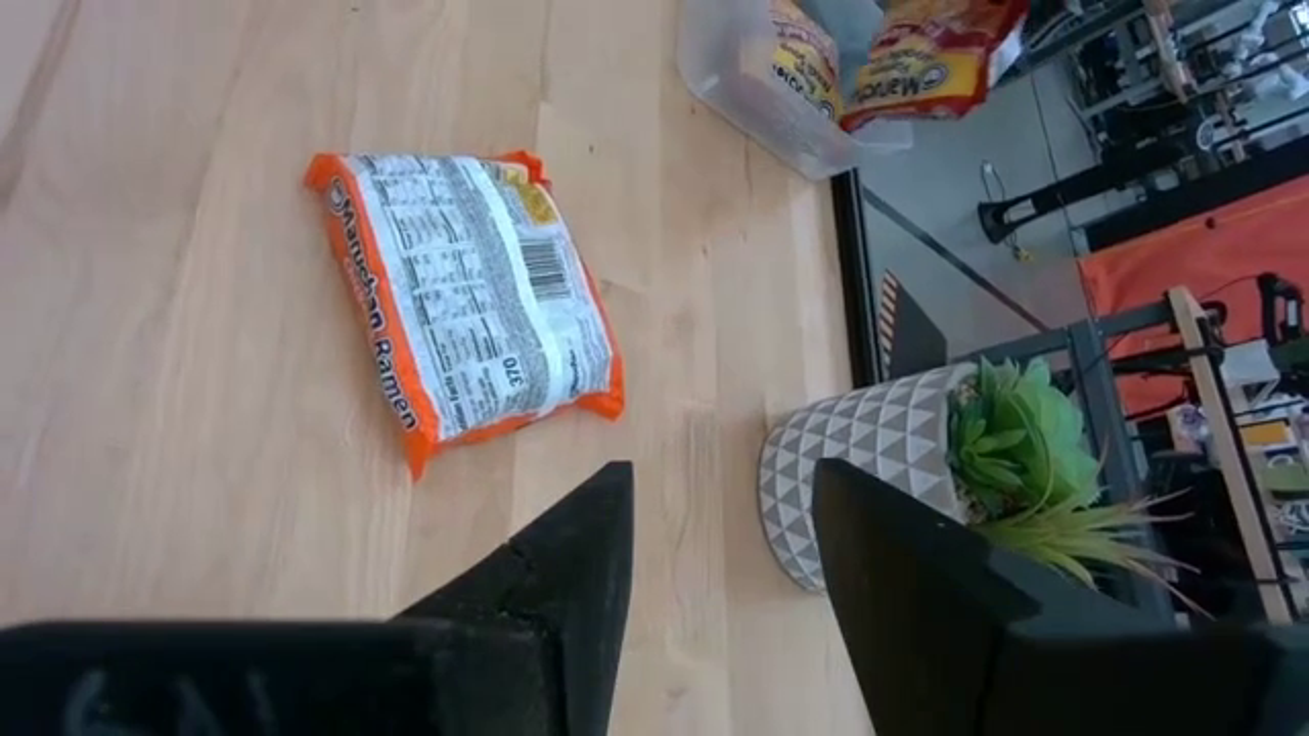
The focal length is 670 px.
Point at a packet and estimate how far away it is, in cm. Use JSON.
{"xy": [453, 244], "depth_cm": 27.6}
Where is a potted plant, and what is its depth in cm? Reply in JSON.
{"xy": [966, 430], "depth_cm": 34.0}
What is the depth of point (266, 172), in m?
0.26
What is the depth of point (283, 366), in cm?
24.8
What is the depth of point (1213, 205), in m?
3.52
